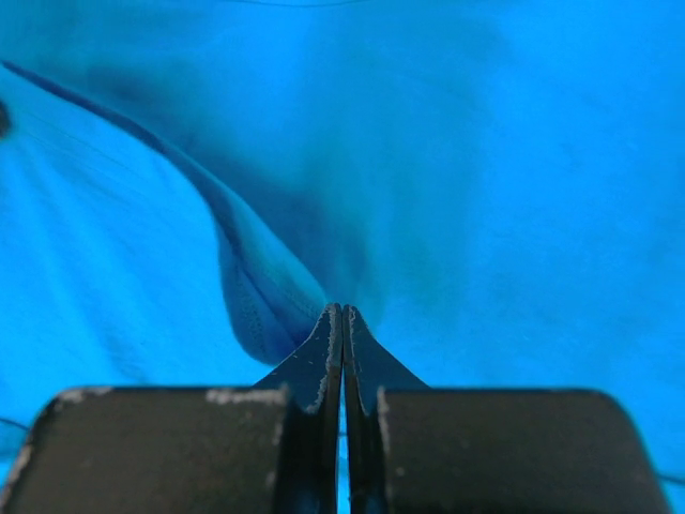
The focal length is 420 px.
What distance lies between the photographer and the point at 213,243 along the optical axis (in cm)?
17.7

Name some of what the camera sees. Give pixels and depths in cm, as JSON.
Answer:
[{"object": "blue cloth", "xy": [257, 289], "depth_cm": 17.7}]

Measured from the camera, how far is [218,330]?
0.186 meters

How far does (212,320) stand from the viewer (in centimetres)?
18.6

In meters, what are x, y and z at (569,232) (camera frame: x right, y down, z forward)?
(0.093, -0.012, 0.174)

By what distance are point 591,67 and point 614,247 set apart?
0.072 meters

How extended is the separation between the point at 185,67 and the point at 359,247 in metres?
0.105

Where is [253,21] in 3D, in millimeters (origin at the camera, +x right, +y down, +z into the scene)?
(-38, -96, 167)

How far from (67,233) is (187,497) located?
0.196 meters

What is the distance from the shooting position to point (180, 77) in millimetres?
175

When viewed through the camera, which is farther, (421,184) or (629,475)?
(421,184)

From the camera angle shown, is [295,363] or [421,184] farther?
[421,184]

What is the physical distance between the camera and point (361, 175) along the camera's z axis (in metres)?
0.177

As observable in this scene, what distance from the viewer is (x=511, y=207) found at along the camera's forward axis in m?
0.174

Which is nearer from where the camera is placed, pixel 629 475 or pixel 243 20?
pixel 629 475

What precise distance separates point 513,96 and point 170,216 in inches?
5.84

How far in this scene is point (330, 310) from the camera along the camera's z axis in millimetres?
144

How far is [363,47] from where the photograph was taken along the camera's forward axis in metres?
0.166
